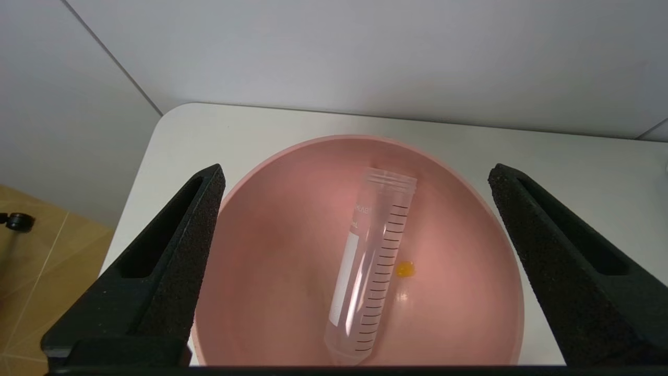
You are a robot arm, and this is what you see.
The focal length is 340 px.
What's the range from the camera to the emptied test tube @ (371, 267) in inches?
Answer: 7.2
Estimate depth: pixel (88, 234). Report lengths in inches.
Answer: 41.8
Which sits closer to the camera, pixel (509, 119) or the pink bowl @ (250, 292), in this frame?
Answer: pink bowl @ (250, 292)
